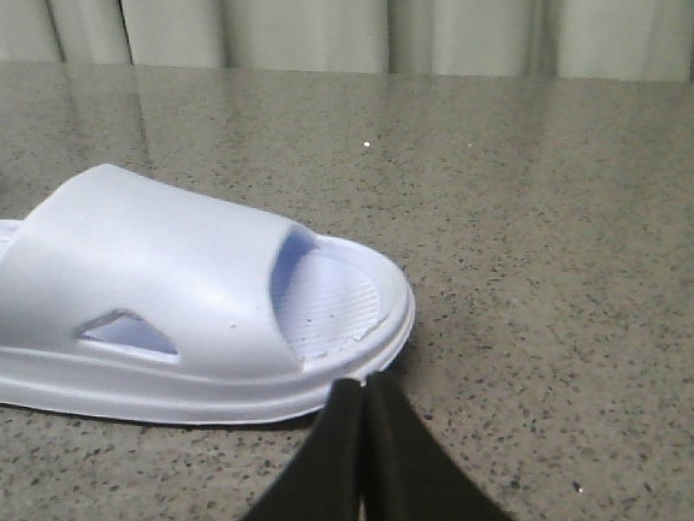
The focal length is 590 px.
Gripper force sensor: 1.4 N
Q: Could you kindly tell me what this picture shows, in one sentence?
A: The picture shows a white open-toed slipper lying on a speckled brownish-grey surface, with a dark pointed gripper at the bottom and pale panels in the background.
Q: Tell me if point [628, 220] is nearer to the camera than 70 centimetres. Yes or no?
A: Yes
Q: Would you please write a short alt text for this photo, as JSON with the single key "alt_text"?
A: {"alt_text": "A white slipper on a speckled stone-like surface, with a dark pointed gripper tip in the foreground."}
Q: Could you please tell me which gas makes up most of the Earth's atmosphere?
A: Nitrogen
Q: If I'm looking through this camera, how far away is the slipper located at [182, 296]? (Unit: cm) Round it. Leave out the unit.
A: 18
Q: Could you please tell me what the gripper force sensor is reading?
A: The gripper force sensor is reading 1.4 N.
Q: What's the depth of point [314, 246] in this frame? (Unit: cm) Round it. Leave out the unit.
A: 25
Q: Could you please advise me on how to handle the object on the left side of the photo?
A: Grip the slipper gently by the edge of its upper band so that it doesn't get squashed.
